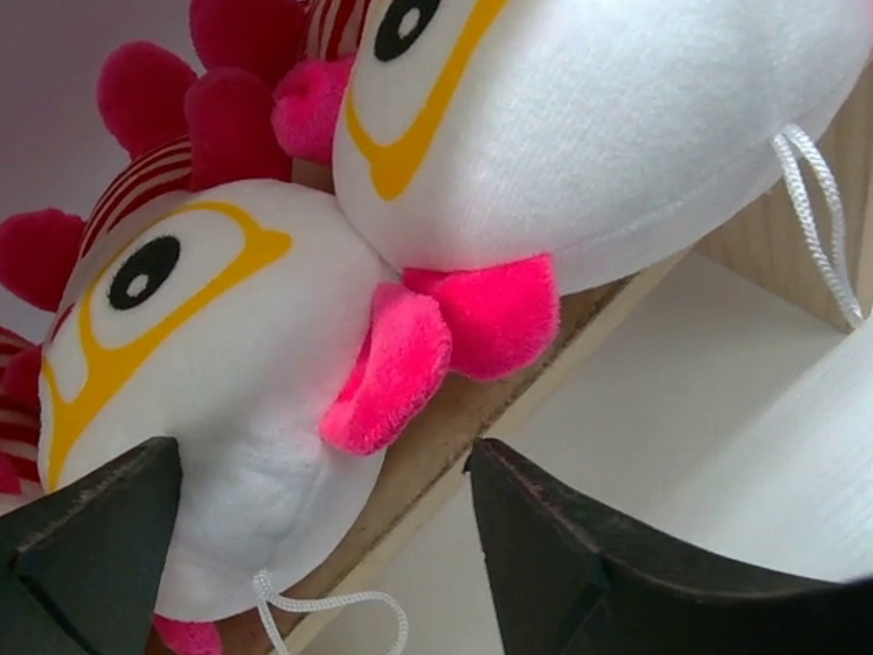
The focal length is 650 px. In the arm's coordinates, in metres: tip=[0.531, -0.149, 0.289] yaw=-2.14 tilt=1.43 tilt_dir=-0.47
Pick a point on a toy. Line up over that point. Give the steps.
Toy: pixel (552, 129)
Going straight down, the gripper lands at: (324, 447)
Error right in the picture ≈ 0.069 m
Error up in the picture ≈ 0.035 m
Picture right, in the arm's axes = (cos(yaw), sin(yaw)) = (cos(-2.14), sin(-2.14)) = (-0.539, -0.842)
Picture up, in the arm's axes = (-sin(yaw), cos(yaw)) = (0.842, -0.539)
Move = error right × picture right + error up × picture up = 0.069 × (-0.539, -0.842) + 0.035 × (0.842, -0.539) = (-0.008, -0.077) m
Goal = tip + move = (0.531, -0.149) + (-0.008, -0.077) = (0.523, -0.226) m
Distance to move = √((-0.008)² + (-0.077)²) = 0.077 m
Lined up to begin with (within 0.02 m)? 0.077 ≥ 0.02, so no
